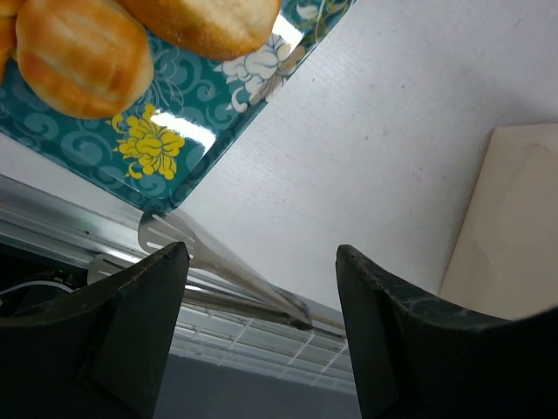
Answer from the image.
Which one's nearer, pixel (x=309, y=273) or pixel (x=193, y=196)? pixel (x=193, y=196)
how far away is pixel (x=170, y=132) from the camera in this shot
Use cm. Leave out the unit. 27.7
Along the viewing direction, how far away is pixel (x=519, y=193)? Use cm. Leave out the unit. 33.7
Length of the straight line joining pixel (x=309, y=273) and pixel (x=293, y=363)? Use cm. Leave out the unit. 16.6
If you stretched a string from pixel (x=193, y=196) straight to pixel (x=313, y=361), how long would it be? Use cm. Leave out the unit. 32.2
